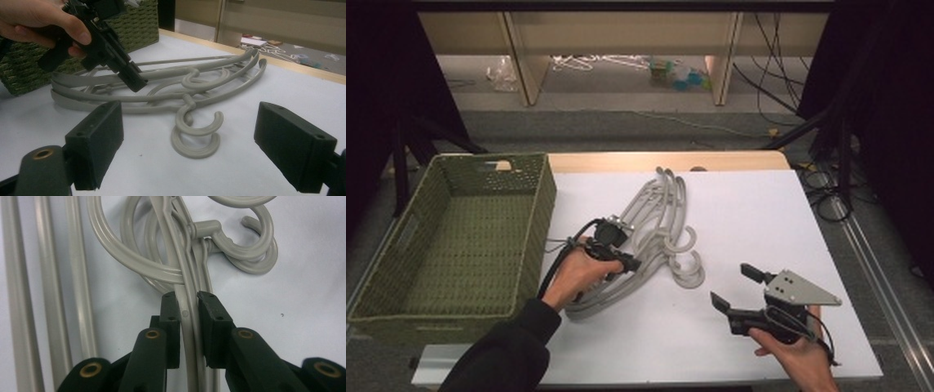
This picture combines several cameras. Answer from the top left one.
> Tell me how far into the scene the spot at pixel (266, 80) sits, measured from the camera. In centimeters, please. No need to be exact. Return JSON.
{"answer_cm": 35}
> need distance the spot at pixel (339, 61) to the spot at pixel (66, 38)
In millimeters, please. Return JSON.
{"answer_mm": 2486}
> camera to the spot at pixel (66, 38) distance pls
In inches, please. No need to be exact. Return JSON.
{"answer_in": 9}
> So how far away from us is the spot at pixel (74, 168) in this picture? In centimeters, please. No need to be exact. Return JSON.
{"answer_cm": 7}
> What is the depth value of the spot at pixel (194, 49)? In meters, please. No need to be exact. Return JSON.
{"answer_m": 0.48}
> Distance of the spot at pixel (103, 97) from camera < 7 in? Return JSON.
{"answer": false}
